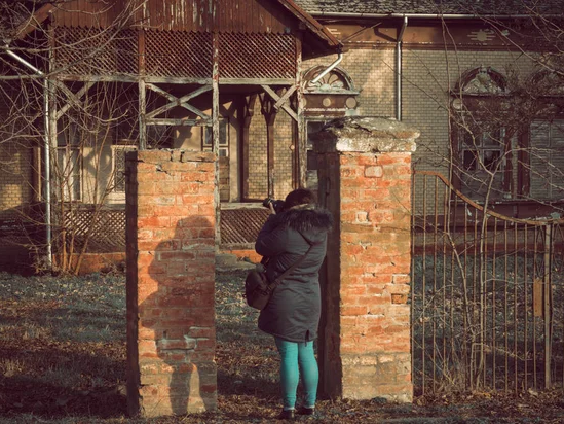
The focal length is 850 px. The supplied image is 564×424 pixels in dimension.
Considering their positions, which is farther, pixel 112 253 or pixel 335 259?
pixel 112 253

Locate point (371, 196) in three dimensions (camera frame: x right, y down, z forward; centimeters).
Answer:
(66, -12, 627)

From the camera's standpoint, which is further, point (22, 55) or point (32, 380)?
point (22, 55)

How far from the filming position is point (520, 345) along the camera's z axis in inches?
365

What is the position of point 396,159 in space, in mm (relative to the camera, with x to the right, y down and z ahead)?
(849, -394, 6301)

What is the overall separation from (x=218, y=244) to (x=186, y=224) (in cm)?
918

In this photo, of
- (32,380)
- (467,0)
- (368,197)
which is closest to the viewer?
(368,197)

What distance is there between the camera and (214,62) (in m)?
14.8

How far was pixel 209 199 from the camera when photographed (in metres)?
6.19

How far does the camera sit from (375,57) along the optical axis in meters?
18.3

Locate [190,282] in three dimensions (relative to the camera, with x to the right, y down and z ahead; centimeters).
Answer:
(-66, 51, 614)

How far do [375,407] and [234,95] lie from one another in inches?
505

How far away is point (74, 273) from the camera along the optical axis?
14381 millimetres

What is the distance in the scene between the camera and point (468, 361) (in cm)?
777

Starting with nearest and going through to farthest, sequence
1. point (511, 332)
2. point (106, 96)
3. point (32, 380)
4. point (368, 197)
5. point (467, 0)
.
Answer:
point (368, 197) < point (32, 380) < point (511, 332) < point (106, 96) < point (467, 0)

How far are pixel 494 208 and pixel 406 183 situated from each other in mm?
12775

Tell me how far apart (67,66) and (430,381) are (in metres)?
4.17

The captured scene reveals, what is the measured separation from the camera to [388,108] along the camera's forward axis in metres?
18.4

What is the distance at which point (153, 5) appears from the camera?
47.9ft

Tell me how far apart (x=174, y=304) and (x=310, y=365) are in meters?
1.09

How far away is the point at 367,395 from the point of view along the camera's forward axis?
20.8ft

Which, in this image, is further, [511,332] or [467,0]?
[467,0]

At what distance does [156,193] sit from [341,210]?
1.35 metres
